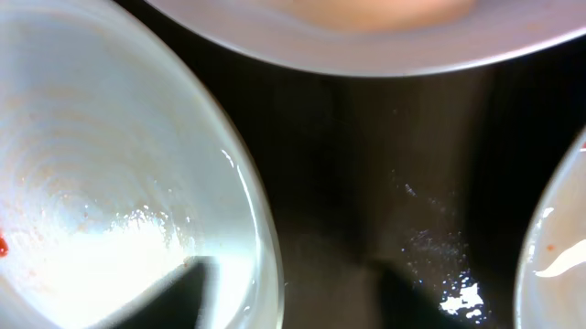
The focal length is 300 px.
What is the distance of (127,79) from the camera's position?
0.10m

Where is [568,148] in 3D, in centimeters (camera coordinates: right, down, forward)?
(7.8, -0.4, 8.3)

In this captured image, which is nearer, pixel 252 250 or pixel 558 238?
pixel 558 238

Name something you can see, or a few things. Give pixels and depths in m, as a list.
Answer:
- back plate (367, 37): 0.083 m

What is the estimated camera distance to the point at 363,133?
95 millimetres

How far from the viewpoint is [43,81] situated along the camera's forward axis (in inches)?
4.28

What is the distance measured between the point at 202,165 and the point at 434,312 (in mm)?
81

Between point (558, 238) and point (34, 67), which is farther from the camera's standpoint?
point (34, 67)

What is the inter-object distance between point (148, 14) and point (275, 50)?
4.9cm

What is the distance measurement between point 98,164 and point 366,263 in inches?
4.29

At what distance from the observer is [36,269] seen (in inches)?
5.54

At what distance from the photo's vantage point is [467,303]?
10.1 cm

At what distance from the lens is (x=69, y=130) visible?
0.11 m

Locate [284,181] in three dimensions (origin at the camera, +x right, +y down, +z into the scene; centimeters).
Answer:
(-0.2, 0.6, 10.5)

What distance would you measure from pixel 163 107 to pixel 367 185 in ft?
0.24

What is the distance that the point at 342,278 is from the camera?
110 millimetres

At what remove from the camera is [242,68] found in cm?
9.8
